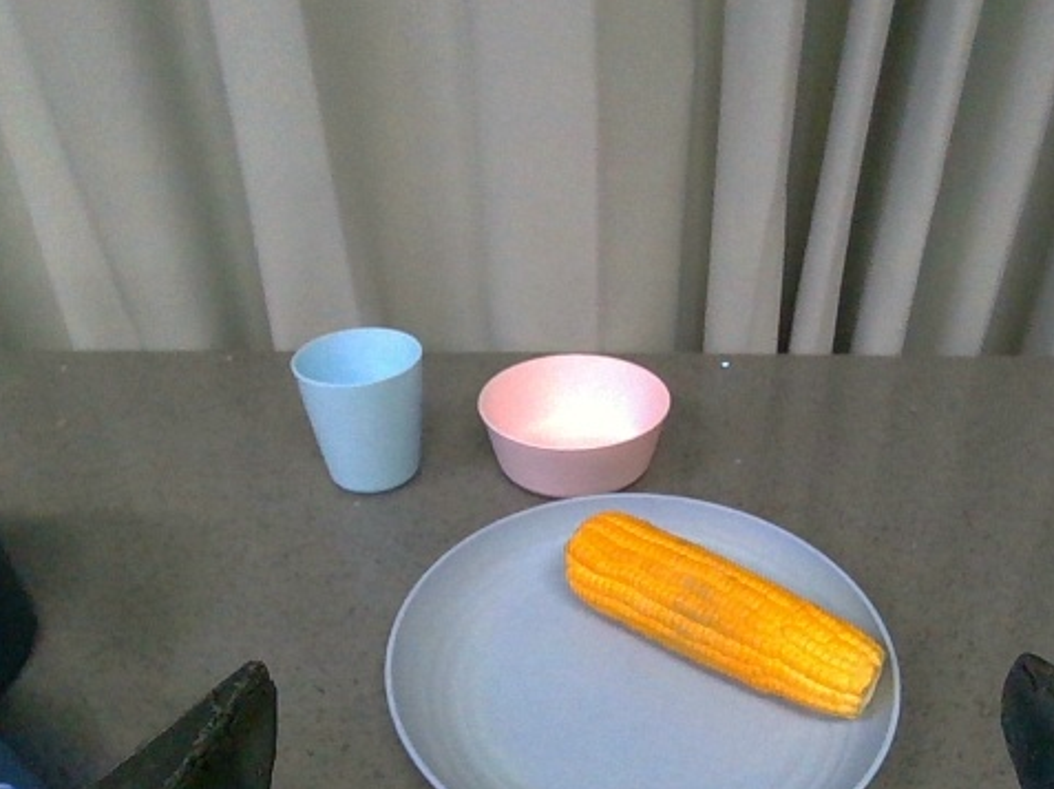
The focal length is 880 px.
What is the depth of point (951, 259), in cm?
67.6
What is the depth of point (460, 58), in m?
0.603
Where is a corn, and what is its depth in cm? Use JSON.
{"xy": [675, 591], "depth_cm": 40.0}
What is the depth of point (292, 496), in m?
0.552
